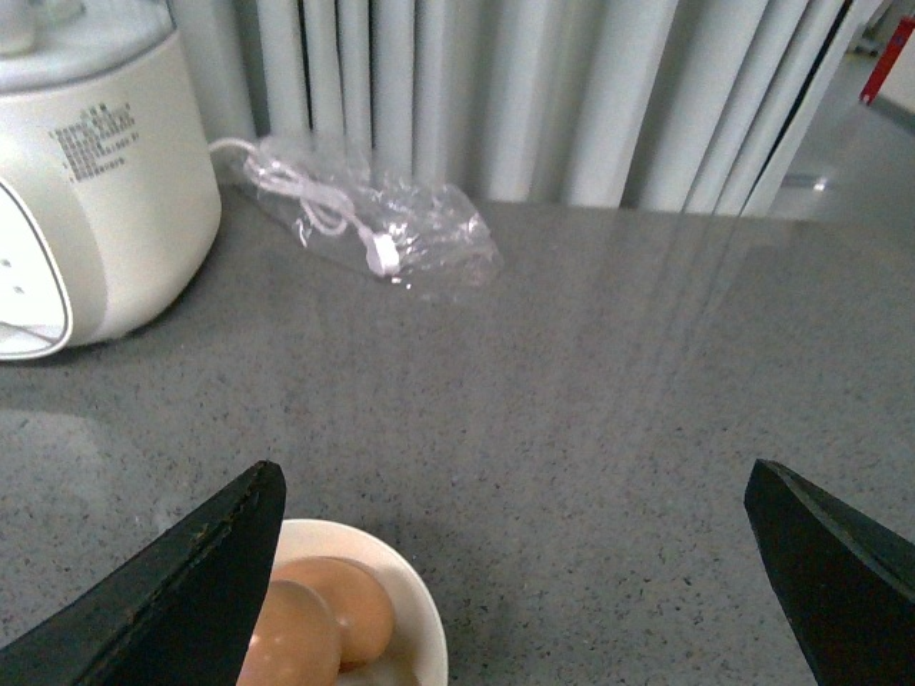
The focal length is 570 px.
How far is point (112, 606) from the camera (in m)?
0.065
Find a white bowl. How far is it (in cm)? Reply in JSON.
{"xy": [415, 658], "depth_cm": 21.9}
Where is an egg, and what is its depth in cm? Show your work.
Location: (353, 593)
Edge pixels: (308, 557), (381, 653)
Size in pixels = √((381 − 308)² + (653 − 557)²) = 121 px
Actual size ≈ 4.7 cm
Distance from the camera = focal length × actual size ÷ size in pixels = 570 × 4.7 ÷ 121 = 22.1 cm
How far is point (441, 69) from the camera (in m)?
0.496
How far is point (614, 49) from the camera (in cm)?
51.0
